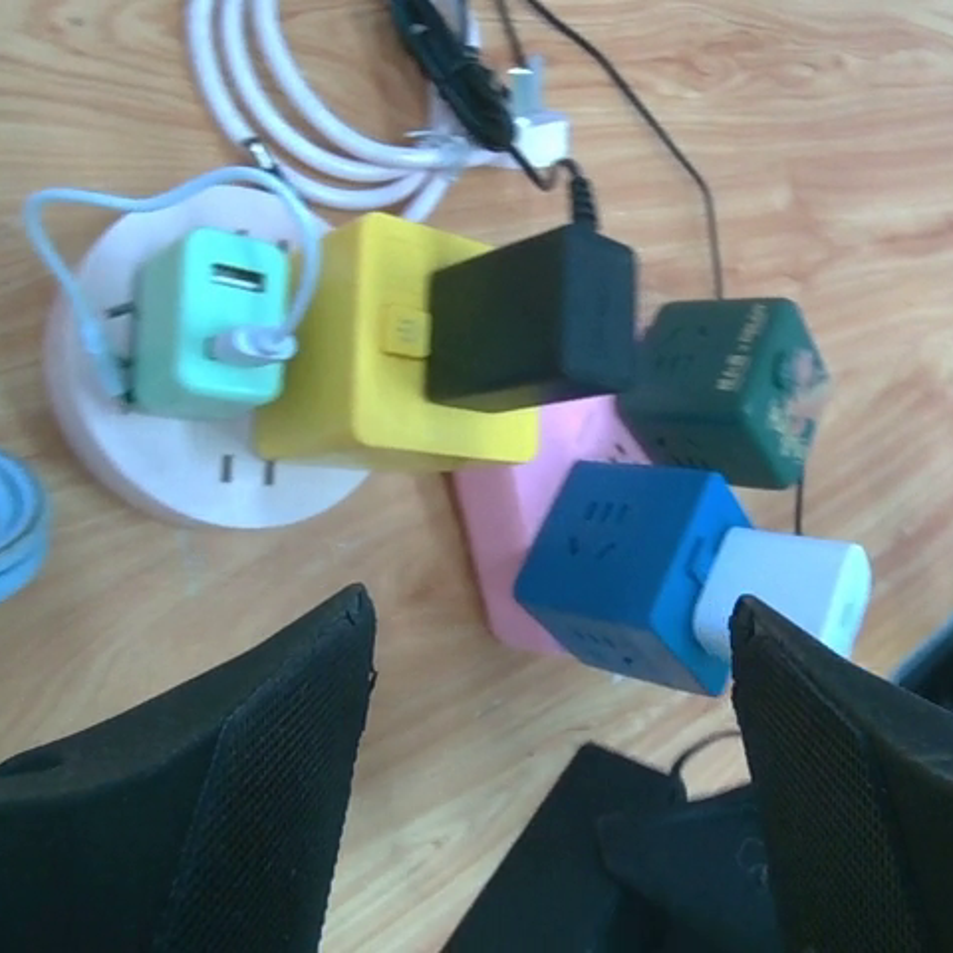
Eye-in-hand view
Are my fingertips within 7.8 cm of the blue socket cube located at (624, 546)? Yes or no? no
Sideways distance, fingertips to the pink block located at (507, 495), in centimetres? left: 1.6 cm
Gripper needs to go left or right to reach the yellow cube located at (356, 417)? left
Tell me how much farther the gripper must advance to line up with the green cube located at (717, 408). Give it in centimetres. 13.4 cm
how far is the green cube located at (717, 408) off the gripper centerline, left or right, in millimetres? right: 57 mm
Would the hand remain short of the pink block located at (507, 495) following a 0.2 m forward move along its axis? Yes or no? no
